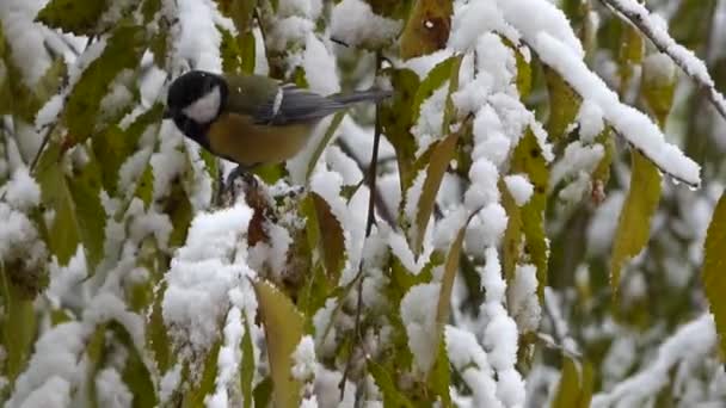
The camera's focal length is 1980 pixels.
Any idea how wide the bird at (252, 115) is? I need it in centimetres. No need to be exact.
6
